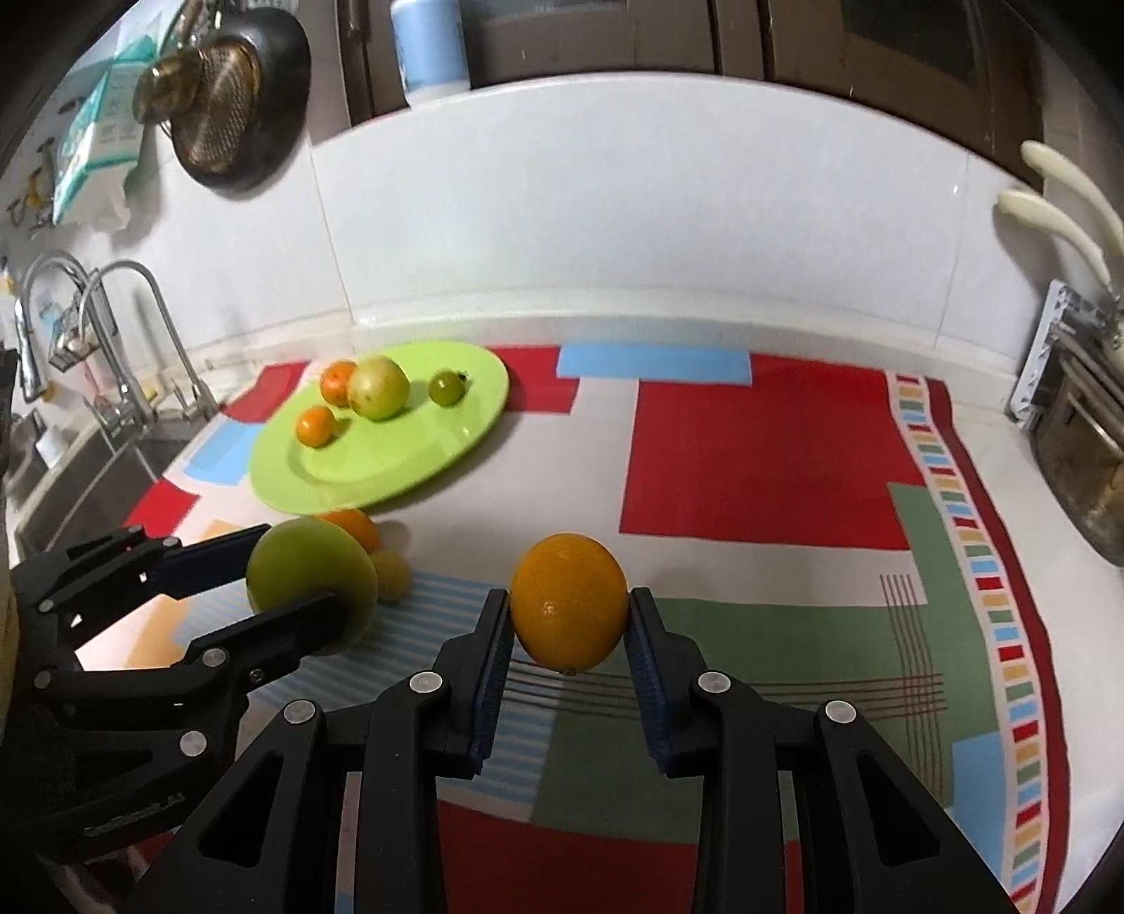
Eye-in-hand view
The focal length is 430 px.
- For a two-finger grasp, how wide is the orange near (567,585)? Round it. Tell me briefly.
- The width across the orange near (567,585) works out to 3cm.
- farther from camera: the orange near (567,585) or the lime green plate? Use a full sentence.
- Between the orange near (567,585) and the lime green plate, the object deeper in the scene is the lime green plate.
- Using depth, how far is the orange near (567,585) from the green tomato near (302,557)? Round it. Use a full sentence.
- The direct distance between the orange near (567,585) and the green tomato near (302,557) works out to 9cm.
